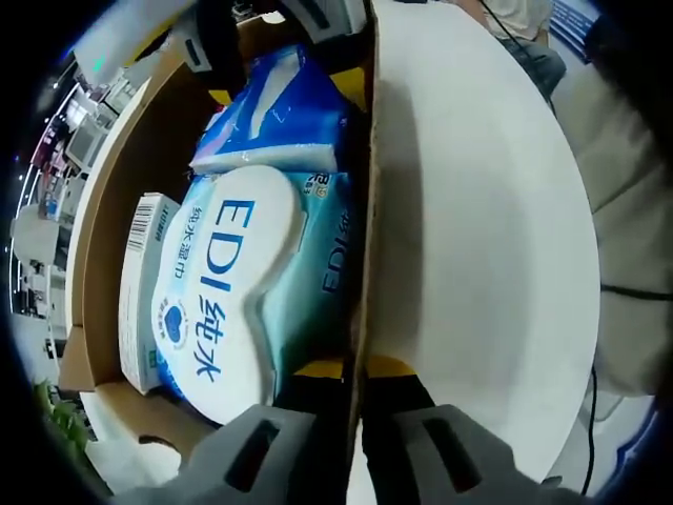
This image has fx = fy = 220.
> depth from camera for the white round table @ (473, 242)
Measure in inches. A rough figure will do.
5 inches
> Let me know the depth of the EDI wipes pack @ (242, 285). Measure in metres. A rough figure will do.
0.07 metres
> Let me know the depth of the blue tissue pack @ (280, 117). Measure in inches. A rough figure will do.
4 inches
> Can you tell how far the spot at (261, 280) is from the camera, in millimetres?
72 millimetres
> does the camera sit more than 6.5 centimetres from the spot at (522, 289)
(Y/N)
Y
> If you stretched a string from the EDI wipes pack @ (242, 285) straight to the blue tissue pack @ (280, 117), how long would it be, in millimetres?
87 millimetres
